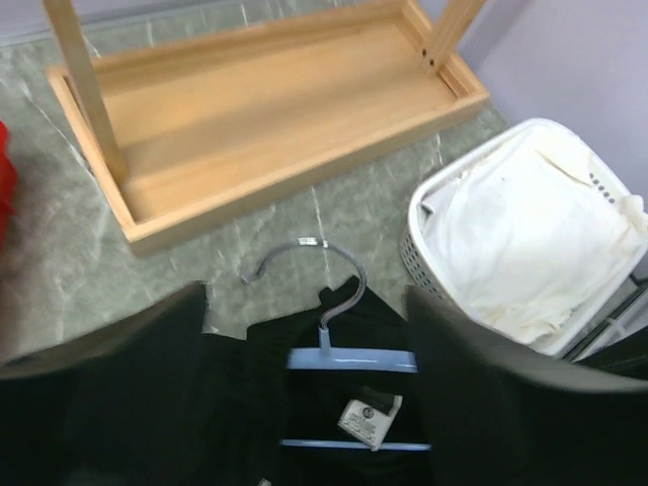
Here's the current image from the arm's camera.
Operator: my fingertips and the white basket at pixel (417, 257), less than 69 centimetres apart? Return a boolean.
Robot: True
